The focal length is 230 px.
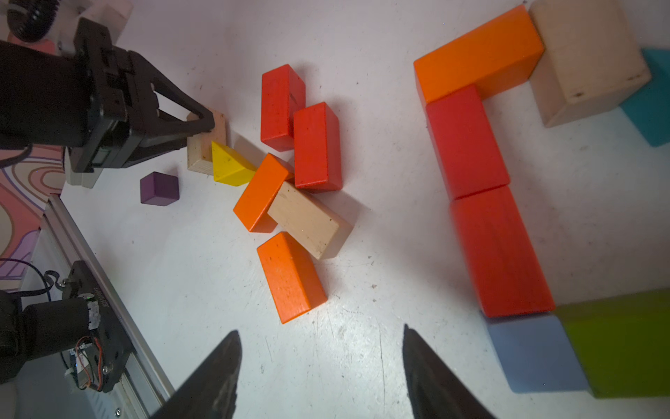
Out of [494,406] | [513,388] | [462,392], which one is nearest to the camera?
[462,392]

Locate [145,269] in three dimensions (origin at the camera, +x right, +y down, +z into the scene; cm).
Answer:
(-23.4, 7.3, 30.6)

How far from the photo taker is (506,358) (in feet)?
0.382

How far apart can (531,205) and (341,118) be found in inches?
5.79

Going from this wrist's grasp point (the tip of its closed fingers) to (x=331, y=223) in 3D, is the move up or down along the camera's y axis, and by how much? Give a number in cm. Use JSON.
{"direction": "up", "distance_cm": 4.1}

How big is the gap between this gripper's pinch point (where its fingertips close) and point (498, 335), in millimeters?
91

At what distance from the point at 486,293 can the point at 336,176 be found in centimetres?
11.9

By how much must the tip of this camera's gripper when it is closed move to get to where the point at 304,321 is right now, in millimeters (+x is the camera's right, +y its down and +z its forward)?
(-18, 38, 105)

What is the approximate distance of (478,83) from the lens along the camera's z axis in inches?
5.48

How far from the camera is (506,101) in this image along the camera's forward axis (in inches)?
6.05

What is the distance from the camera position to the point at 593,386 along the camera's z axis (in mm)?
103

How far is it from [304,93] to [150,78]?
130 millimetres

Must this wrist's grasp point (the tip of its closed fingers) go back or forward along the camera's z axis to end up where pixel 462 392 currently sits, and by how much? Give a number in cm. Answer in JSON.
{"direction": "back", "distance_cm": 3.2}

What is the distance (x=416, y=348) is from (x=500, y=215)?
8.5 cm

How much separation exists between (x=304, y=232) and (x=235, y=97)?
0.604 ft

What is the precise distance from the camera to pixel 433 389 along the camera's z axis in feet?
0.225

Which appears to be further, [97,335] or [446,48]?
[97,335]

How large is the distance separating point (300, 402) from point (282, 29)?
33.1cm

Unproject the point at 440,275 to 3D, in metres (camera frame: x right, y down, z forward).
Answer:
(0.079, 0.042, 0.160)

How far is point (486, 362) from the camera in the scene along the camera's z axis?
144 millimetres

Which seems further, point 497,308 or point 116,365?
point 116,365

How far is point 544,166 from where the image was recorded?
14.2cm

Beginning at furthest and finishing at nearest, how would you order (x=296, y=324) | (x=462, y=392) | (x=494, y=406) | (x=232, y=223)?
(x=232, y=223) → (x=296, y=324) → (x=494, y=406) → (x=462, y=392)

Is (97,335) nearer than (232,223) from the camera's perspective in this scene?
No

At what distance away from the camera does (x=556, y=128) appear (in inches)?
5.58

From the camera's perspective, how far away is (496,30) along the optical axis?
136 mm

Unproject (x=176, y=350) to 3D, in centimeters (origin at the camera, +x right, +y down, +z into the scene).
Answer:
(-16.8, 14.8, 26.4)
